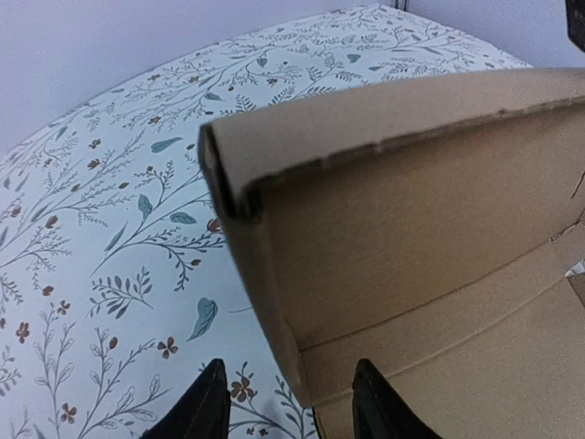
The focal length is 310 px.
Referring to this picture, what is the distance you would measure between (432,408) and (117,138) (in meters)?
0.359

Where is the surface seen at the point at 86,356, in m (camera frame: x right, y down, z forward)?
(-0.128, 0.089, 0.153)

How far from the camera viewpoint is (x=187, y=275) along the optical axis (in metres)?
0.187

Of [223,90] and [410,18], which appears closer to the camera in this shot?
[223,90]

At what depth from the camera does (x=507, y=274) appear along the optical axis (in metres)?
0.179

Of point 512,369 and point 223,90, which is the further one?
point 223,90

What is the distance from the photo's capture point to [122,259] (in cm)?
19.8

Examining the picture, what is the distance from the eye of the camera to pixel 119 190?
0.795 ft

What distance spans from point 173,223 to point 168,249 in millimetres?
22

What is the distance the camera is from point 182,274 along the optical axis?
18.8cm

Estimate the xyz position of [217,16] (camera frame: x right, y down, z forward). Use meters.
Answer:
(-0.113, -0.307, 0.410)

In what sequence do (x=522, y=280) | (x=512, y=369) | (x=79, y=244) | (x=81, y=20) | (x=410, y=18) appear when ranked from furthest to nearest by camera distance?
(x=410, y=18), (x=81, y=20), (x=79, y=244), (x=522, y=280), (x=512, y=369)

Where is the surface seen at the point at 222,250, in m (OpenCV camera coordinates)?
(-0.043, 0.023, 0.197)

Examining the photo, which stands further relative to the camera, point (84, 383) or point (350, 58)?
point (350, 58)

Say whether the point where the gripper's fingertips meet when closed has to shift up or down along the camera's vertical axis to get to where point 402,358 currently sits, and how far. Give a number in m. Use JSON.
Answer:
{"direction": "down", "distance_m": 0.027}

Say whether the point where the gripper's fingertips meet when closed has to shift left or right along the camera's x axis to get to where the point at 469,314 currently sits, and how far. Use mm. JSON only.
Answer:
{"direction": "right", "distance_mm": 111}

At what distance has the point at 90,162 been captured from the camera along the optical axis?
0.899ft

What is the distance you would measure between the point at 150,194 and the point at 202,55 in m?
0.282

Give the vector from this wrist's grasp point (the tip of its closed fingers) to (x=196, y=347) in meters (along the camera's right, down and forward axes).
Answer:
(-0.053, 0.021, 0.065)

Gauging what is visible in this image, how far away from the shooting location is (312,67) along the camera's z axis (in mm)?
350

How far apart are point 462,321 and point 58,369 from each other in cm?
25.8

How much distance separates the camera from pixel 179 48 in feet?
1.349

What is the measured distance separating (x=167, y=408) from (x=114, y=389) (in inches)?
1.44

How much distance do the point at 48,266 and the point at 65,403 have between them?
113mm

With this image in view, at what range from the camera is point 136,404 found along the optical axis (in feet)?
0.447

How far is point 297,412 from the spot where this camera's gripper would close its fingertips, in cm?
6.1

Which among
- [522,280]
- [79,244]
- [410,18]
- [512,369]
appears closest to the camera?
[512,369]
